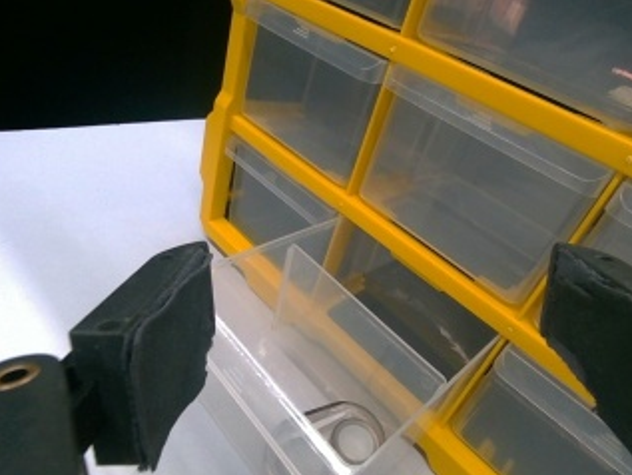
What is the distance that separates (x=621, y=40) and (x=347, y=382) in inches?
8.29

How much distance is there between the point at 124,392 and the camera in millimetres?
66

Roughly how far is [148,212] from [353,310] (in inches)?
10.02

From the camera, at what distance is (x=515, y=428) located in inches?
8.88

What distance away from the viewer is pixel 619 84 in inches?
6.43

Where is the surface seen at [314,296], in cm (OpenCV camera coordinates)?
(-0.1, 3.4, 25.1)

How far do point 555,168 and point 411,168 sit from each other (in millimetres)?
76

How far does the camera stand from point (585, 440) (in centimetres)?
19.4

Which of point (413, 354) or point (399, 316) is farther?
point (399, 316)

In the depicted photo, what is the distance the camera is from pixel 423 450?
265 millimetres

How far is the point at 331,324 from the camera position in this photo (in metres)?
0.247

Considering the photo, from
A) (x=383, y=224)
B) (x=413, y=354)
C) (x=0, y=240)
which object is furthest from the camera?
(x=0, y=240)

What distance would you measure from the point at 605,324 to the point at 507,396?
17.0 cm

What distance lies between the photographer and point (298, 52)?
0.890ft

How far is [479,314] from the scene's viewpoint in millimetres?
223

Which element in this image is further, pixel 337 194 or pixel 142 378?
pixel 337 194

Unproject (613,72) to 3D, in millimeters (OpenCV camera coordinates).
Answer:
(117, -65, 164)

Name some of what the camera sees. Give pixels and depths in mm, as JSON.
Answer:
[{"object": "drawer", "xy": [337, 388], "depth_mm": 264}]
